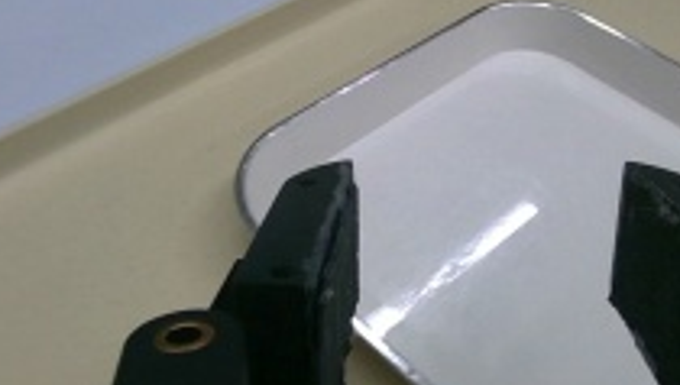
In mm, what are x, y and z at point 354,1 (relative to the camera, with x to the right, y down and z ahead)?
(7, -77, 283)

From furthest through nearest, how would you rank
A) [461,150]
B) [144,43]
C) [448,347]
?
[144,43] > [461,150] > [448,347]

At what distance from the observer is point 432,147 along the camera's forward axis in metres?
0.234

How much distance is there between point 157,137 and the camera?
0.776 feet

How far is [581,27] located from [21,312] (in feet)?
0.687

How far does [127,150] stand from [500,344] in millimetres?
131

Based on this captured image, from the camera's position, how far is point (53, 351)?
7.38 inches

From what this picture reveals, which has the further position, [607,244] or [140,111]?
[140,111]

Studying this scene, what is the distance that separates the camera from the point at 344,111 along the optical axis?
0.755 feet

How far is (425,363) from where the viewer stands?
18.3 centimetres

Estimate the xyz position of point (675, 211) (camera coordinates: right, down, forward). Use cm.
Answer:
(4.1, 0.2, 8.2)

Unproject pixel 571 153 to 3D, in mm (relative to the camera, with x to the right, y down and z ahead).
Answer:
(79, -13, 232)

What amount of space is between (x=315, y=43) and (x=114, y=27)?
0.079 m

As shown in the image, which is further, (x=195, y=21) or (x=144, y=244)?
(x=195, y=21)

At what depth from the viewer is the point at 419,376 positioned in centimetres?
17.0

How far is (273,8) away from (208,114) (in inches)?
1.97

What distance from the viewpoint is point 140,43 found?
0.277 meters

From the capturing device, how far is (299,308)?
7.3 centimetres

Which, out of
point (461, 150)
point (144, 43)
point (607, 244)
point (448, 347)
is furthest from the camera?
point (144, 43)

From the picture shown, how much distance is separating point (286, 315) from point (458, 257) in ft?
0.450

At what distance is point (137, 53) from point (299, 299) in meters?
0.221

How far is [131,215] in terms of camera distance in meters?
0.216
